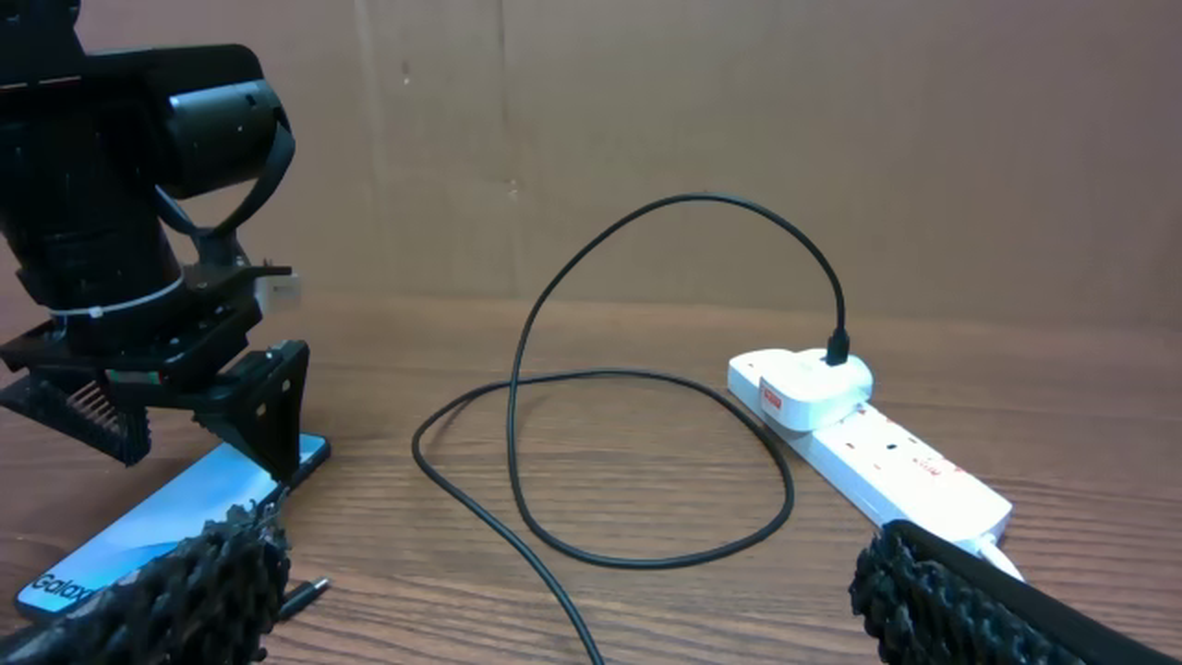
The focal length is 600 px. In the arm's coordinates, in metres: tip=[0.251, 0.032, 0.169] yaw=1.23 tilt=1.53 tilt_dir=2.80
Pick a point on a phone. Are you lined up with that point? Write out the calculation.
Phone: at (224, 481)
Where the gripper would land, going straight down: below the image
Error right in the image ~ -0.232 m
Error up in the image ~ 0.221 m
Image right, in the arm's axes = (cos(yaw), sin(yaw)) = (cos(1.23), sin(1.23)) = (0.334, 0.942)
Image up, in the arm's axes = (-sin(yaw), cos(yaw)) = (-0.942, 0.334)
Move = error right * image right + error up * image up = -0.232 * (0.334, 0.942) + 0.221 * (-0.942, 0.334) = (-0.286, -0.145) m
New position = tip + move = (0.251, 0.032) + (-0.286, -0.145) = (-0.035, -0.113) m
Distance to move = sqrt((-0.286)**2 + (-0.145)**2) = 0.321 m
Lined up (within 0.02 m)? 0.321 >= 0.02, so no
